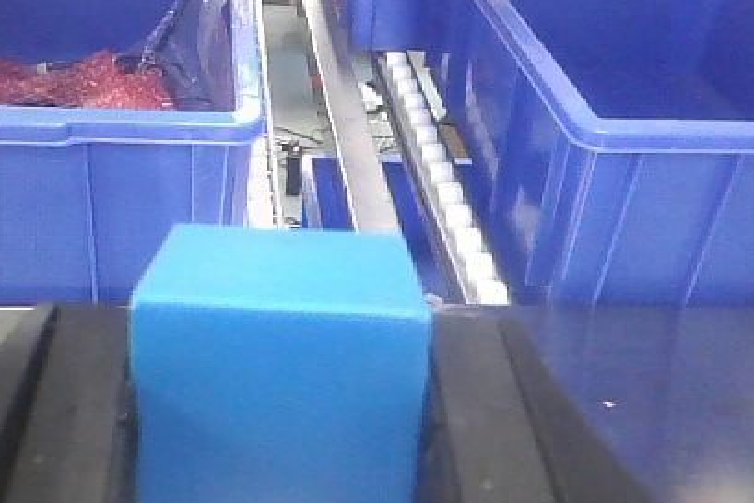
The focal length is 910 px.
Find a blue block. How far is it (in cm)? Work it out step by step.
Location: (277, 406)
Opposite edges: (137, 392), (420, 408)
Span in the image = √((420 − 137)² + (408 − 392)²) = 283 px
True span ≈ 3.2 cm
Depth = focal length × true span / span in the image = 910 × 3.2 / 283 = 10.3 cm
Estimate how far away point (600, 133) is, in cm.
55.9
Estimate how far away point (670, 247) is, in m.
0.614
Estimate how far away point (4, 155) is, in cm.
55.2
